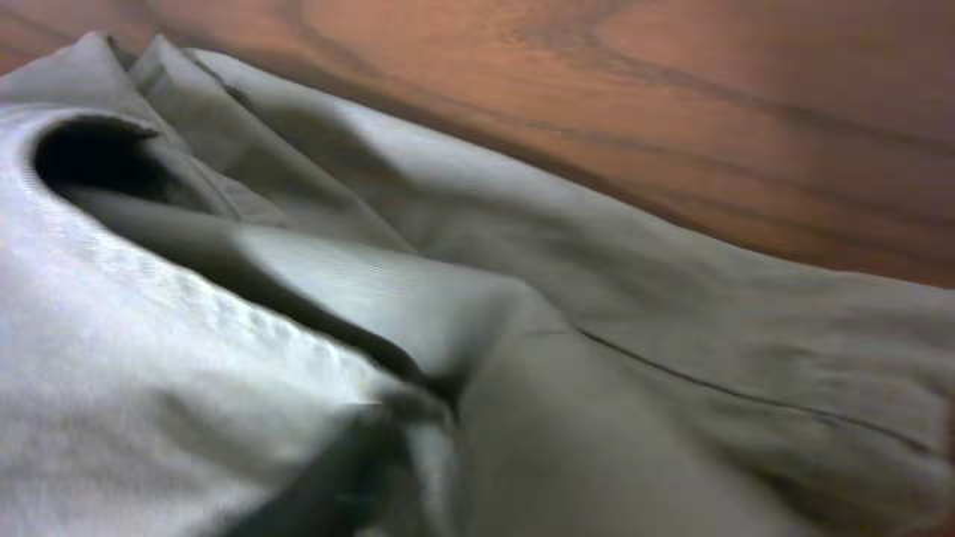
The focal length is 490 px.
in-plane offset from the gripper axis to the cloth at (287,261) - left: 4.7 cm; up: 2.2 cm
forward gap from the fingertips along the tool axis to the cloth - 3.9 cm
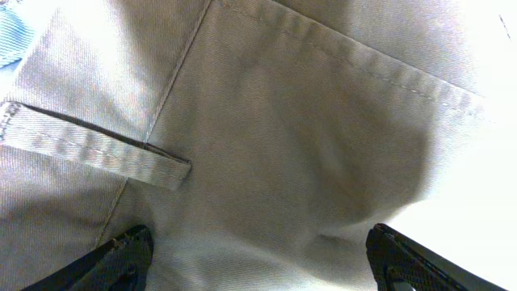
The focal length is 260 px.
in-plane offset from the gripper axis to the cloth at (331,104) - right: 2.8 cm; up: 4.2 cm
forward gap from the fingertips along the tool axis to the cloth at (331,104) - 2.7 cm
